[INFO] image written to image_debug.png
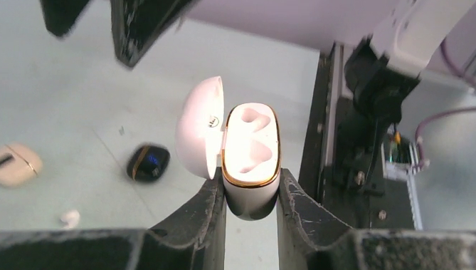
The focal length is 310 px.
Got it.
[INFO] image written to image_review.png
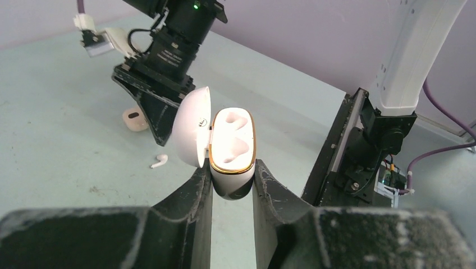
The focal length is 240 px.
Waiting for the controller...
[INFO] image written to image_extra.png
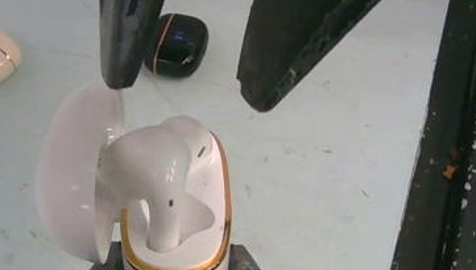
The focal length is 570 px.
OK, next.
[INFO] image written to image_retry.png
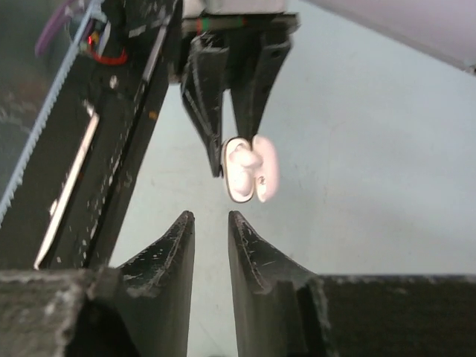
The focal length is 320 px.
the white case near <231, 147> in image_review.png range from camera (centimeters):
12
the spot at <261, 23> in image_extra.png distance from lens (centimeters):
11
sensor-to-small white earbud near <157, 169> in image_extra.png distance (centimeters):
11
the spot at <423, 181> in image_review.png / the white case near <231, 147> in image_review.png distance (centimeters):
55
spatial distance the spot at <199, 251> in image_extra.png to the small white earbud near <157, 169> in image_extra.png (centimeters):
2
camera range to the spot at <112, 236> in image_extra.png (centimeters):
11
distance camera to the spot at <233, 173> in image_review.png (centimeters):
11
